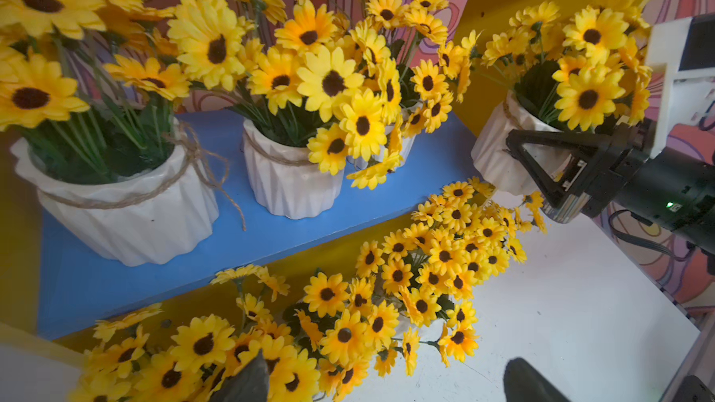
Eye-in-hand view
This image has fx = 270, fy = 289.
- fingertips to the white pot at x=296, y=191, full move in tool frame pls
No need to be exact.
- Left by 8 centimeters / up by 0 centimeters / forward by 16 centimeters.
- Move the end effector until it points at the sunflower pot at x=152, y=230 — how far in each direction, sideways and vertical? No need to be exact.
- Left by 16 centimeters / up by 0 centimeters.
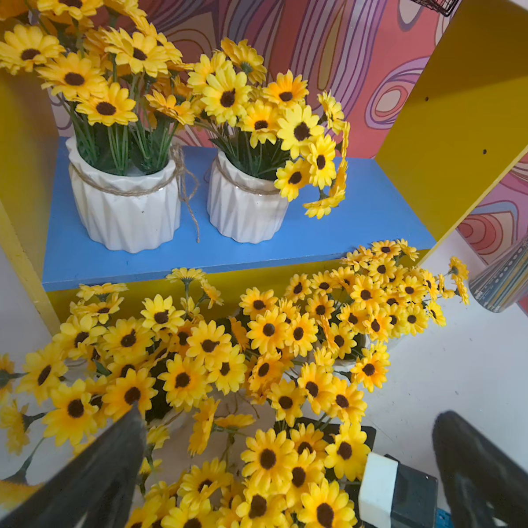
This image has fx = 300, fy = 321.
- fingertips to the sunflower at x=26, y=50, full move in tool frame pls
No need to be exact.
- Left by 16 centimeters / up by 11 centimeters / forward by 16 centimeters.
